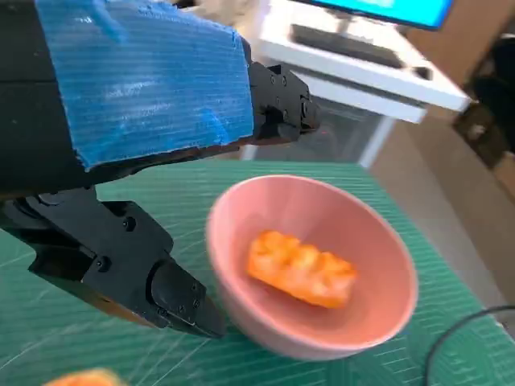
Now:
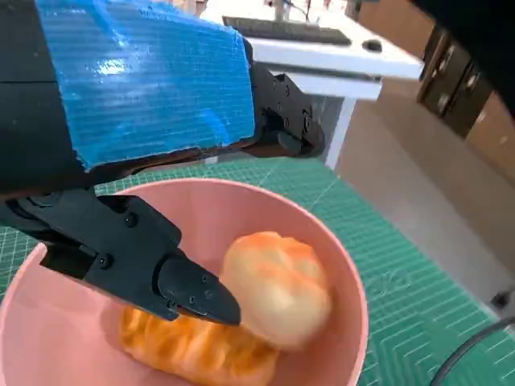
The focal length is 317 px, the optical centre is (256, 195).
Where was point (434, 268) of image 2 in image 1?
[450, 274]
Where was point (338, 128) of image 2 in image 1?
[373, 142]
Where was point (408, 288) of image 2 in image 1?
[425, 284]
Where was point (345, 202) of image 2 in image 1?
[382, 210]
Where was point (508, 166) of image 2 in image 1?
out of view
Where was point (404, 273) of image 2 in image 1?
[424, 273]
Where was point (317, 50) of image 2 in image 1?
[369, 69]
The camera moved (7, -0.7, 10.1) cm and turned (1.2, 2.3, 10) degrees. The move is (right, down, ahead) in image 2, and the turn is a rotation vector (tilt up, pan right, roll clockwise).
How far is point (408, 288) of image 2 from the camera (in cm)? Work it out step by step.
In image 1: (425, 284)
Lens distortion: small
With the camera's turn undone = (425, 284) rotated by (-1.2, -2.3, -10) degrees = (423, 260)
Parallax in y = 260 - 288 = -28 px
Pixels from centre = 260 - 195 = 65 px
Depth = (focal length · move down - pixels from centre · move ahead) / parallax = (317 · (-0.7) - 65 · 10.1) / (-28) = (-221.9 - 656.5) / (-28) = -878.4 / (-28) = 31.4 cm
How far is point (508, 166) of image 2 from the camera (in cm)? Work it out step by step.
In image 1: out of view, so can't triangulate
Estimated depth ≈ 211.6 cm
